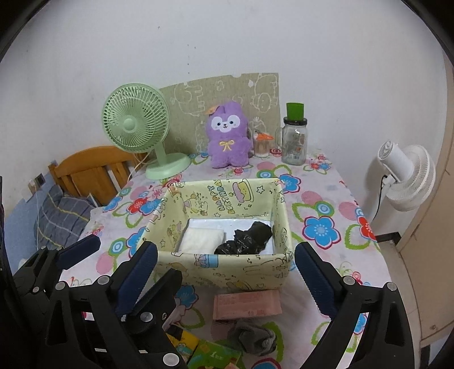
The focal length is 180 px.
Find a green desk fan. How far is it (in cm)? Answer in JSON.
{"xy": [136, 109], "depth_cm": 37.3}
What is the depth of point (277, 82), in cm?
48.0
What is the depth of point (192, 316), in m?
0.208
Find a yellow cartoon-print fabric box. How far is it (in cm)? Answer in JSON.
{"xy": [259, 197], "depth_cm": 30.3}
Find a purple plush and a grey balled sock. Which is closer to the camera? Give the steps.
Purple plush: at (229, 146), depth ≈ 50.8 cm
Grey balled sock: at (256, 340), depth ≈ 13.7 cm
Compare the depths: 13.7 < 50.8
Closer to the camera: grey balled sock
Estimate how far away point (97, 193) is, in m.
0.858
